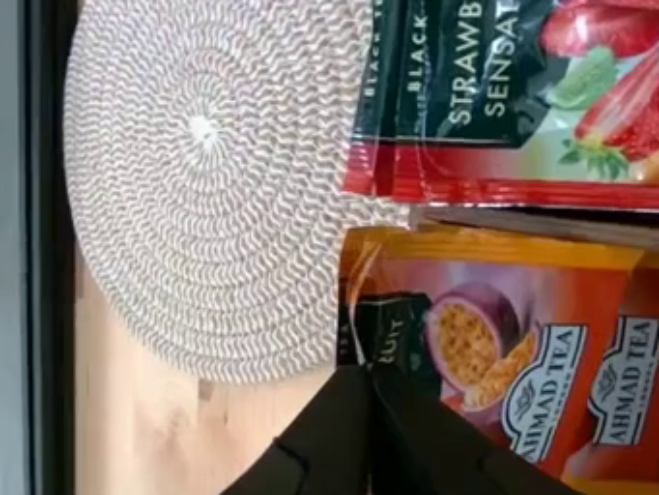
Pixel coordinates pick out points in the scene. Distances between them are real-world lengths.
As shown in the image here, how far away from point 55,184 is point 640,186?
0.881 ft

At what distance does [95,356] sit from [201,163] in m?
0.129

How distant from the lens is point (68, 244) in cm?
31.3

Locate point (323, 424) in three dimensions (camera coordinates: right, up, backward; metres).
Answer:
(-0.001, -0.023, -0.079)

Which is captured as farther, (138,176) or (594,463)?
(138,176)

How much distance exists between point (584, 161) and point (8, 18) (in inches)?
81.51

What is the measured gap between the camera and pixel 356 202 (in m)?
0.207

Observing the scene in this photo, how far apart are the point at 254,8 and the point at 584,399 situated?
0.171m

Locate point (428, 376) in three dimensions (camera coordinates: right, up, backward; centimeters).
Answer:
(2.1, -2.7, -13.0)

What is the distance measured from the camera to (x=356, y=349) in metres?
0.132

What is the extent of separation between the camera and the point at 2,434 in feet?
6.818

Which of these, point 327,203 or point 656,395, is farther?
point 327,203

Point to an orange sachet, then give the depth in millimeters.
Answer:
[540,378], 132 millimeters

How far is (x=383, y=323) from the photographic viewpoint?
5.17 inches

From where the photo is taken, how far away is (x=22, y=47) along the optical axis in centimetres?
29.8

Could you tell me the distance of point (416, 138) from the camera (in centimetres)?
12.3

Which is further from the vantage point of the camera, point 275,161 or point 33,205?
point 33,205

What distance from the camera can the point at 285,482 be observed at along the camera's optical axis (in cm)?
6.4
